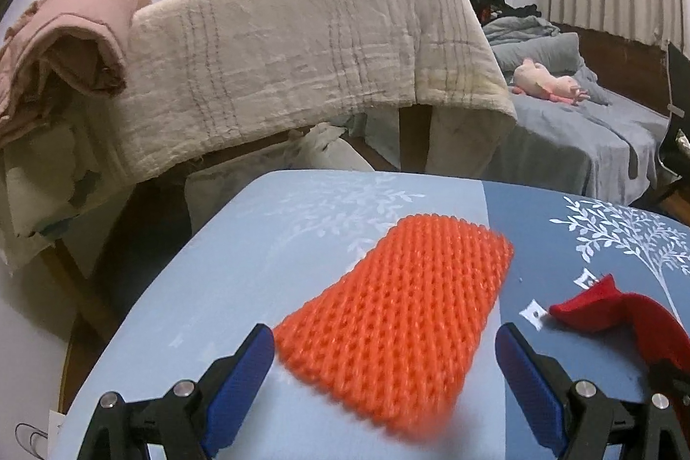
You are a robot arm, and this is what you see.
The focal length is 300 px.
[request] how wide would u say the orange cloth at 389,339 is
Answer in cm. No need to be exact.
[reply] 9
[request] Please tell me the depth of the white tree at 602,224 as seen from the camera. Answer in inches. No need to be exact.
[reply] 10
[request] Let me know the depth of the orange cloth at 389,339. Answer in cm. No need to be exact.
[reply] 15
